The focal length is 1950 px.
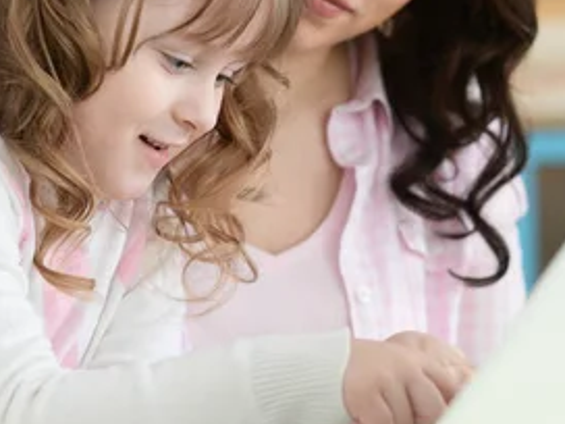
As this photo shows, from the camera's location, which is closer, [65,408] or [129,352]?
[65,408]

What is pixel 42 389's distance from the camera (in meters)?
0.96

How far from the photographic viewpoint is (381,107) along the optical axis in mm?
1640

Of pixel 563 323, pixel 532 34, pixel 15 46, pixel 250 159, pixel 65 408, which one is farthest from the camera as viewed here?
pixel 532 34

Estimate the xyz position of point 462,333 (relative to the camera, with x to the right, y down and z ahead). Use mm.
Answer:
(152, 103, 1648)

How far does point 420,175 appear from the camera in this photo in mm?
1618

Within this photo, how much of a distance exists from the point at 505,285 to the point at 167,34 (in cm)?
59

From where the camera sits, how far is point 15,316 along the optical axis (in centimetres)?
99

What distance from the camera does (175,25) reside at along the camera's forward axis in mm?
1137

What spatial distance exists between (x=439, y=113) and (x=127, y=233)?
443 millimetres

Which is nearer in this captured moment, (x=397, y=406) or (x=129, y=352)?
(x=397, y=406)

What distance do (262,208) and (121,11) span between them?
19.6 inches

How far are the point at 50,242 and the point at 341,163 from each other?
0.53 m

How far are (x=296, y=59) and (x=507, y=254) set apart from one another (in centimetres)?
24

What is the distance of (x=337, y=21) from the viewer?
4.89 ft

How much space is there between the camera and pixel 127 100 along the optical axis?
1154 millimetres

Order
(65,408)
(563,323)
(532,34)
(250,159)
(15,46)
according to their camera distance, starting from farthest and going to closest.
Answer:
(532,34), (250,159), (15,46), (65,408), (563,323)

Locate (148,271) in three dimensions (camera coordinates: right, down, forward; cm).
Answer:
(-9, 4, 128)

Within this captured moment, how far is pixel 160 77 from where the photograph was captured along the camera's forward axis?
1.15 m

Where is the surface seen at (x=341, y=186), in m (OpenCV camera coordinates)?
(0.05, -0.02, 1.63)

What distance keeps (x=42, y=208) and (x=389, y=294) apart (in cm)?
53

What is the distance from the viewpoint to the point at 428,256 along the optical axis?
1.64m
